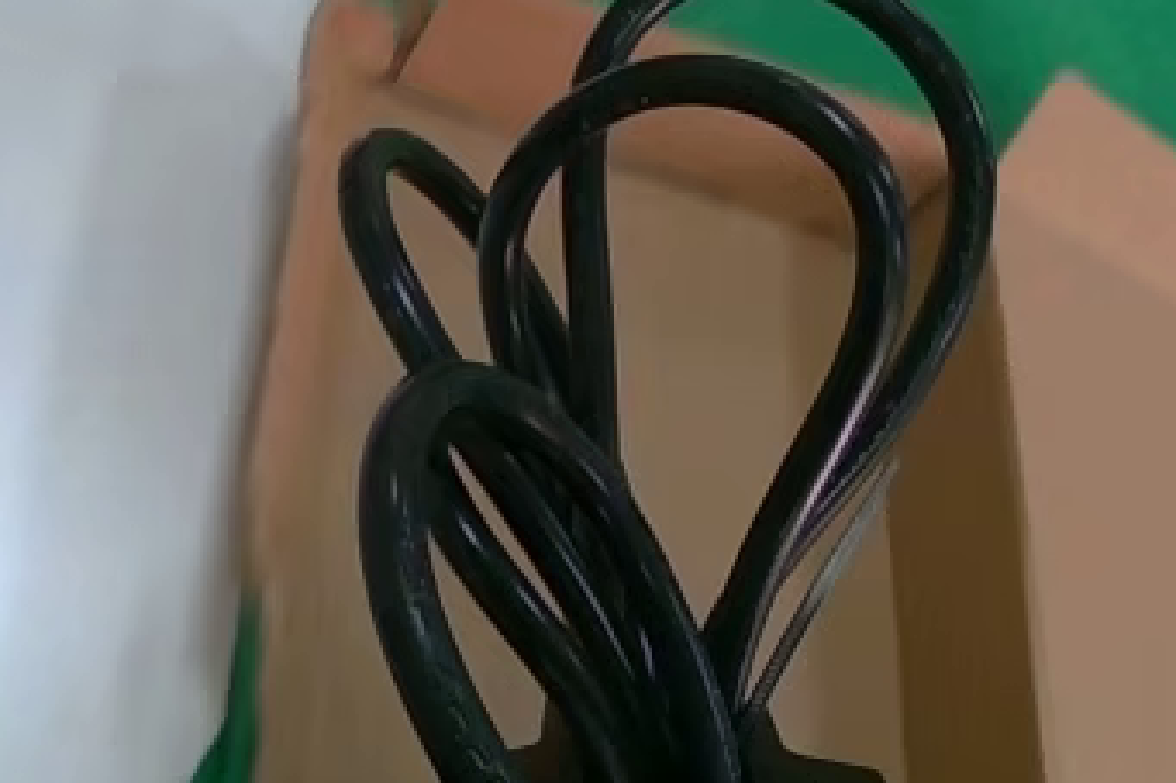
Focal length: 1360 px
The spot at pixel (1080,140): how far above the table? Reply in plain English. It's 50 mm up.
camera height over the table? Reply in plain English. It's 332 mm up.
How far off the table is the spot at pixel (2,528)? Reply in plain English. It's 0 mm up.
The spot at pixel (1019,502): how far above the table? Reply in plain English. It's 50 mm up.
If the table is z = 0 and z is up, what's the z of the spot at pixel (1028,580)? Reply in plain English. Its height is 49 mm.
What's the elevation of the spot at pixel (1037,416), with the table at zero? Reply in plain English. Its height is 48 mm.
